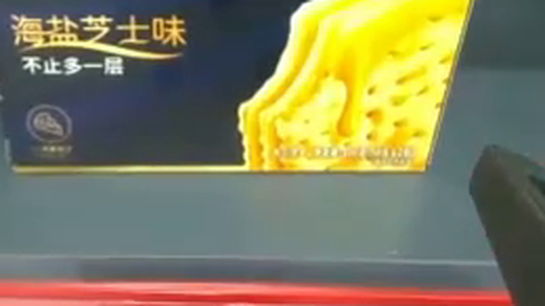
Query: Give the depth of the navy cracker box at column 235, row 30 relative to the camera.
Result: The navy cracker box at column 235, row 30 sits about 235 millimetres away.
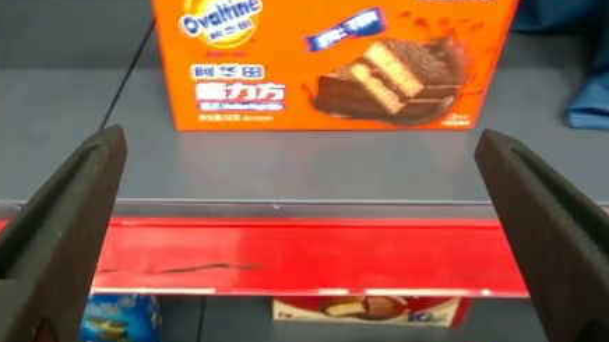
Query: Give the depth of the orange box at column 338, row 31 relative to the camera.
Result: The orange box at column 338, row 31 sits about 242 millimetres away.
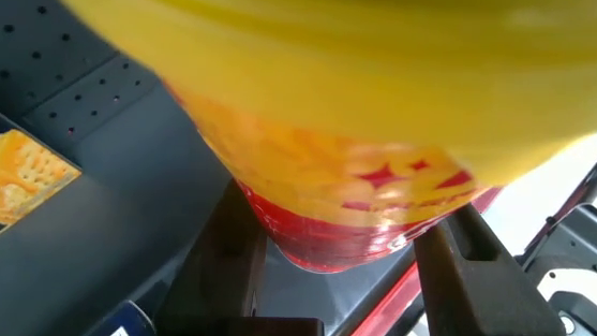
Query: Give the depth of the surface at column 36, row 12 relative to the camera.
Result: The surface at column 36, row 12 sits about 244 millimetres away.
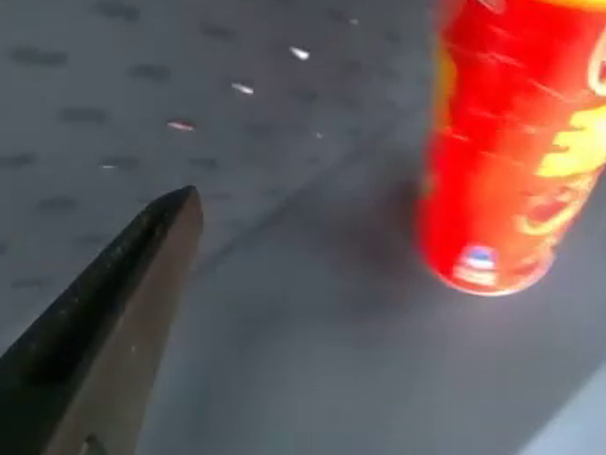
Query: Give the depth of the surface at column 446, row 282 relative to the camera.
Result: The surface at column 446, row 282 sits about 260 millimetres away.
